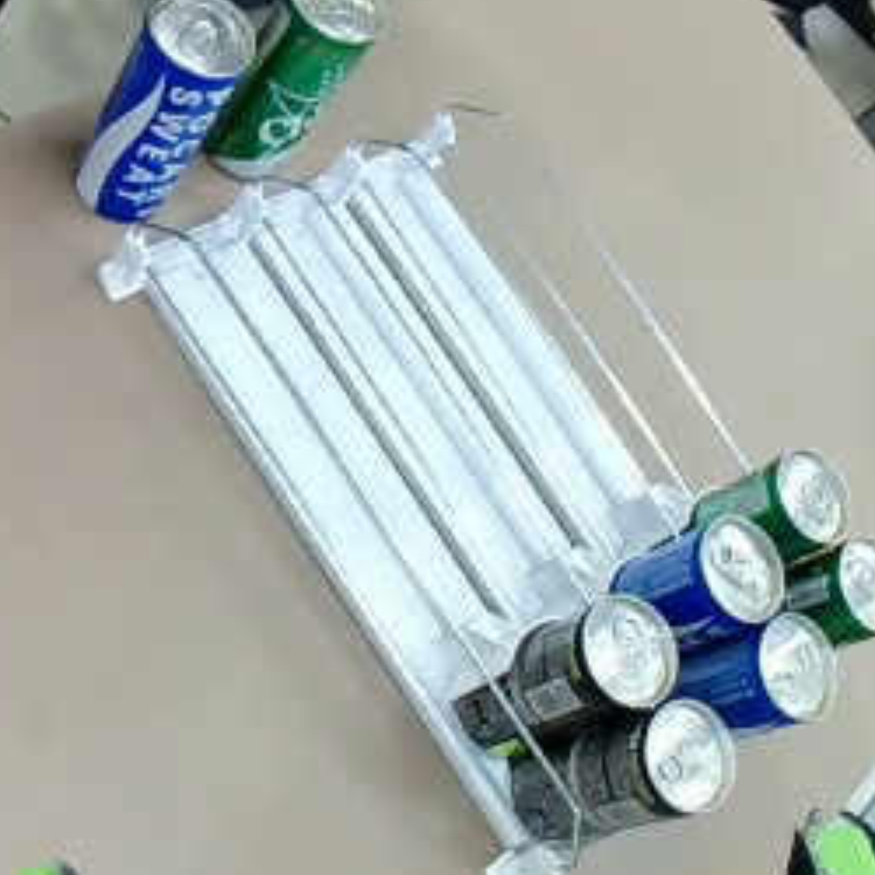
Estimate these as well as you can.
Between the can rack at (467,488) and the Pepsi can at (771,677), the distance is 20.1cm.
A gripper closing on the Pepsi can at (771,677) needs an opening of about 4.4cm.
